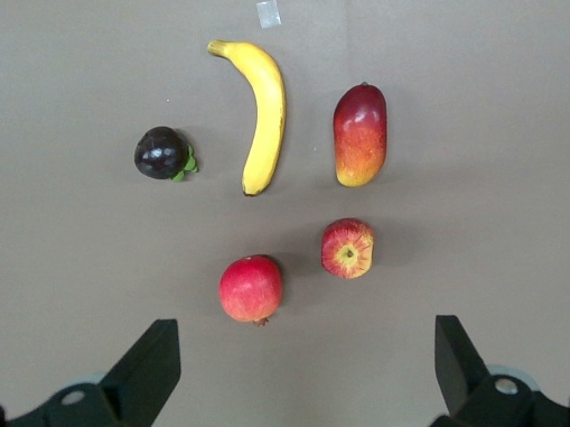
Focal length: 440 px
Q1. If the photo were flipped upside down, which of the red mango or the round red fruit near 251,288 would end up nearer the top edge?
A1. the round red fruit

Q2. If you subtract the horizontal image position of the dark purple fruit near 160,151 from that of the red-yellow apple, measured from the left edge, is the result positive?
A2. yes

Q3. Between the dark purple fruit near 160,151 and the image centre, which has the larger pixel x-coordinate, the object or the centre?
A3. the centre

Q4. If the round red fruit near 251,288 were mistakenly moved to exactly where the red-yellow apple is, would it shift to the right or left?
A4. right

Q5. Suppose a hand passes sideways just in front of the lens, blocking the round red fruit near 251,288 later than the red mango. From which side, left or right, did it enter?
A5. right

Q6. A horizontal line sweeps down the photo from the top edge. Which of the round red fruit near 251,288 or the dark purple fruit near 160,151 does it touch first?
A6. the dark purple fruit

